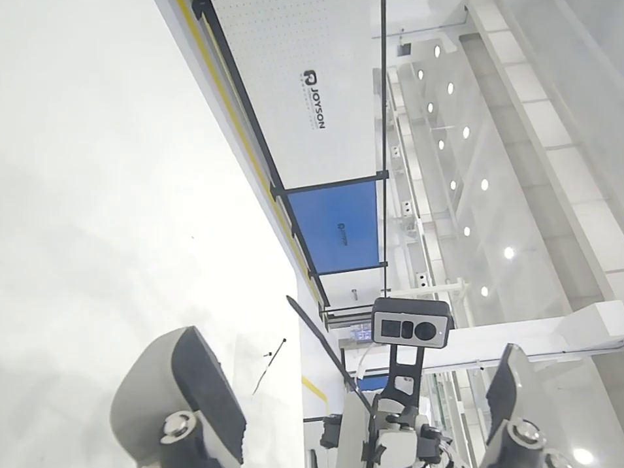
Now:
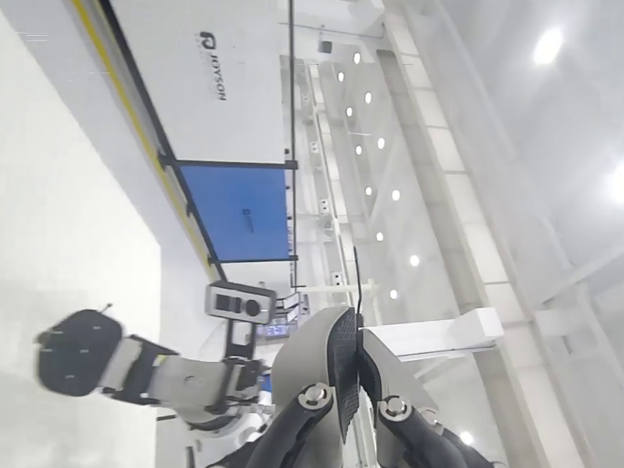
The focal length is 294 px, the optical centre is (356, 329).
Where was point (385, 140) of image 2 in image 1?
[471, 128]
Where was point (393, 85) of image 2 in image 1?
[479, 69]
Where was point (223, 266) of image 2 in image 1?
[321, 278]
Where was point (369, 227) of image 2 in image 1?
[455, 223]
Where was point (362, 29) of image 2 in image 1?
[443, 20]
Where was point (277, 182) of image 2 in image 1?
[368, 193]
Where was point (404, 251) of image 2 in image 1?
[495, 243]
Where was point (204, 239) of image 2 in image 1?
[305, 256]
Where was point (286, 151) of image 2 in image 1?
[377, 162]
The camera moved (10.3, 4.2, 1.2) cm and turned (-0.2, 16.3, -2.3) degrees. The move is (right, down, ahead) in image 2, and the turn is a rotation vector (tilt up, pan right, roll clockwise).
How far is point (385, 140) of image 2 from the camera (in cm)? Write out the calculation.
Same point in image 1: (471, 128)
Lens distortion: small
With the camera's turn undone = (471, 128) rotated by (0.2, -16.3, 2.3) degrees = (389, 143)
Disparity in x = 389 − 385 = 4 px, too small to triangulate
Depth by eye ≈ 478.1 cm
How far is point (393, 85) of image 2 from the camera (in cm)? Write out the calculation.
Same point in image 1: (479, 69)
Lens distortion: small
With the camera's turn undone = (479, 69) rotated by (0.2, -16.3, 2.3) degrees = (399, 90)
Disparity in x = 399 − 393 = 6 px, too small to triangulate
Depth by eye ≈ 461.4 cm
